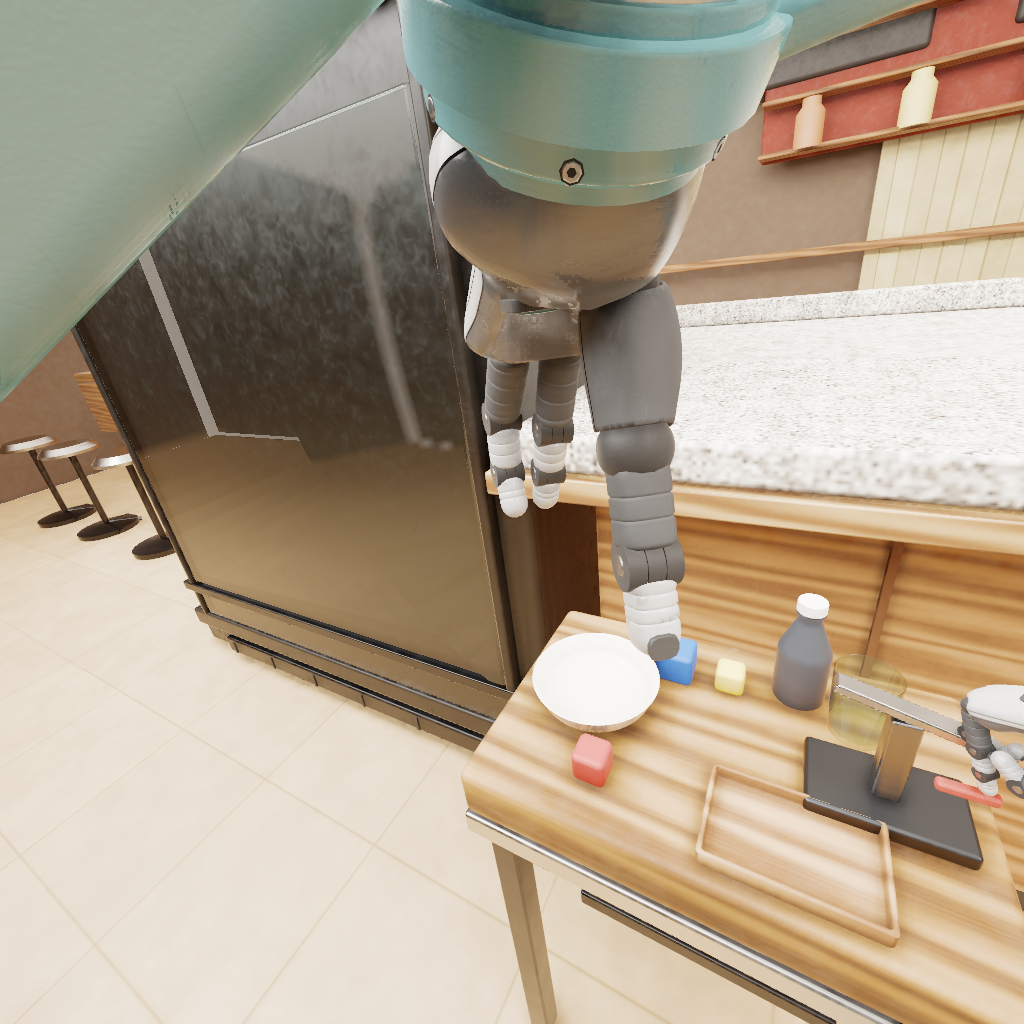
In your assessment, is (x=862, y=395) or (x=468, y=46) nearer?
(x=468, y=46)

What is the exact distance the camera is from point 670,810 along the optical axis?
0.597 m

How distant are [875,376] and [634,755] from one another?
3.092ft

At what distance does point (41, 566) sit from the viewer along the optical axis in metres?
3.380

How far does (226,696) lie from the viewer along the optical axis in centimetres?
201.3

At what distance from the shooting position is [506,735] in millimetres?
723

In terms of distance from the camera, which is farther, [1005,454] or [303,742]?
[303,742]

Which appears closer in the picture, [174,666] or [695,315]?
[695,315]

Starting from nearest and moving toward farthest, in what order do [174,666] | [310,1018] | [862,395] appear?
[862,395], [310,1018], [174,666]

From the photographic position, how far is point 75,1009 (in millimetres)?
1136

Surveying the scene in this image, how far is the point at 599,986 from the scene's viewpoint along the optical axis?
1.066 m

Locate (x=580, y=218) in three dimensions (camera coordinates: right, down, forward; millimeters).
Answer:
(13, -56, 94)

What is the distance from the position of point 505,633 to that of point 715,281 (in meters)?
4.134

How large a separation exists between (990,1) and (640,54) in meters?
4.834

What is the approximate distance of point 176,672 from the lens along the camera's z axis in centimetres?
218.8

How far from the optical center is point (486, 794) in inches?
25.97

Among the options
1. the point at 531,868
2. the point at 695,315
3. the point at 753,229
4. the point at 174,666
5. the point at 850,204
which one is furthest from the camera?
the point at 753,229

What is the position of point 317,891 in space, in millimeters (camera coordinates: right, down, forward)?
(-518, 1011, 1304)

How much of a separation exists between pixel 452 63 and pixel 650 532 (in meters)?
0.110

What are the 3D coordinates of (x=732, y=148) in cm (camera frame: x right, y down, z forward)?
(170.5, -281.1, 378.4)

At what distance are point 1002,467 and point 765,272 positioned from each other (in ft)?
13.627

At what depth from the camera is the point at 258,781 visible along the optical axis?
5.350 feet

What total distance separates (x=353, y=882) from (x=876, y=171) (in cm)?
502.0
